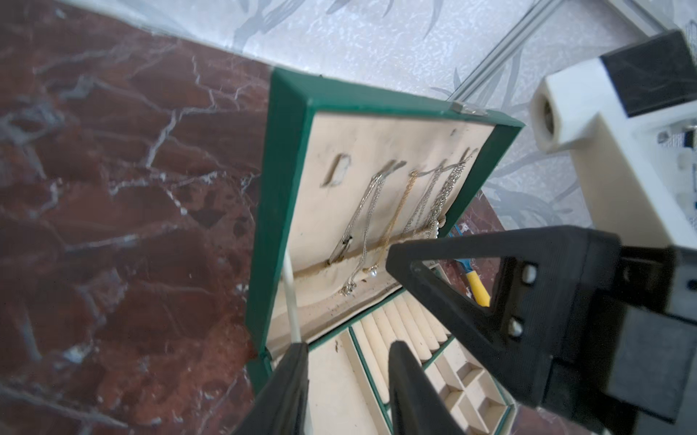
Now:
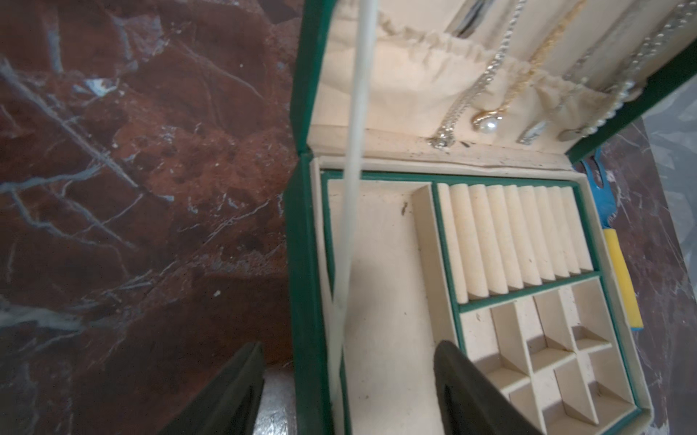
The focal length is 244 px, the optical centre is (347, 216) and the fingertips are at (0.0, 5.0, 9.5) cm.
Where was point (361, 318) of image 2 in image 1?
out of view
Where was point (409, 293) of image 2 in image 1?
[354, 411]
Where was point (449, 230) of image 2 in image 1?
[366, 353]
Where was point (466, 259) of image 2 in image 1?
[382, 366]
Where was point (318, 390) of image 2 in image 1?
out of view
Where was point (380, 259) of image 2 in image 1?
[329, 394]
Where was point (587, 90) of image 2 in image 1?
[418, 234]
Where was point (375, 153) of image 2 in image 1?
[309, 326]
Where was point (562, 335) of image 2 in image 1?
[454, 381]
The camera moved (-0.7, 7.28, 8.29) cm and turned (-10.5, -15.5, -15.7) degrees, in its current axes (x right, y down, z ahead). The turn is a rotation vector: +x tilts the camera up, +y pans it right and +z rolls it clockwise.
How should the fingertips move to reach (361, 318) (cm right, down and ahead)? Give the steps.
Match in image 1: out of view, so can't triangulate
Estimated depth ≈ 12.0 cm
Right of the camera ≈ 0.7 cm
Down from the camera ≈ 4.7 cm
Offset = (right, down, depth) − fingertips = (0.7, 4.7, 12.0) − (0.0, 5.0, 9.5) = (0.7, -0.3, 2.5) cm
Between the fingers? no
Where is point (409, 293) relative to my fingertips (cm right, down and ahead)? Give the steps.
Match in image 1: (354, 411)
Lens distortion: small, but non-square pixels can throw off triangulation
Estimated depth ≈ 13.2 cm
Right of the camera ≈ 3.3 cm
Down from the camera ≈ 3.9 cm
Offset = (right, down, depth) − fingertips = (3.3, 3.9, 13.2) − (0.0, 5.0, 9.5) = (3.3, -1.1, 3.7) cm
Between the fingers? no
